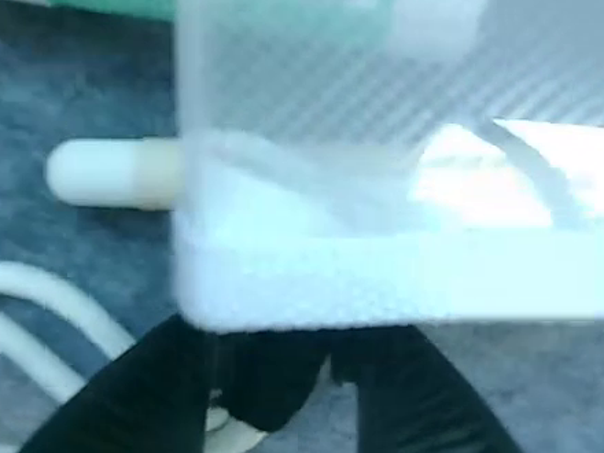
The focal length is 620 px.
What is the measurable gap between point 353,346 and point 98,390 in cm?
4.2

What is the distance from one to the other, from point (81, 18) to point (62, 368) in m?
0.07

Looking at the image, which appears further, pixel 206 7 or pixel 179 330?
pixel 179 330

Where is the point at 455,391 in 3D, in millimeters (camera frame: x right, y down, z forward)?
(24, 25, 97)

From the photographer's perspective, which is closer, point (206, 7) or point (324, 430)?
point (206, 7)

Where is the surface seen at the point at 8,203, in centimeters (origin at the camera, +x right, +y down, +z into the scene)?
(-4.9, -0.4, 10.4)

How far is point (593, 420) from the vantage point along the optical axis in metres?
0.12

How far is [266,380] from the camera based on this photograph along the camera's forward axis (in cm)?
11.2

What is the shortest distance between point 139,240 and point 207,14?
0.148ft

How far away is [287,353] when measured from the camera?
0.11 metres

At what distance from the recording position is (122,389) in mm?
96

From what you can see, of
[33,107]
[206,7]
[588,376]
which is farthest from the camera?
[588,376]

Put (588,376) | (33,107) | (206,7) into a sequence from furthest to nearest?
(588,376)
(33,107)
(206,7)

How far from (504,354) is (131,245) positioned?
70 mm

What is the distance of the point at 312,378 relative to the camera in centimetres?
11.2

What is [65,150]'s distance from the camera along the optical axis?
92 millimetres

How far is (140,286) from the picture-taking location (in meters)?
0.11

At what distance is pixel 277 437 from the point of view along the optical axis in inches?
4.96

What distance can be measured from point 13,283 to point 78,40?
0.150 feet

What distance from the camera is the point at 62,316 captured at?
0.11 meters

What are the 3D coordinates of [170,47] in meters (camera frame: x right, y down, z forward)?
(-0.020, -0.027, 0.092)

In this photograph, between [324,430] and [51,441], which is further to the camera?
[324,430]

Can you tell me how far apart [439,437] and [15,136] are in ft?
0.26
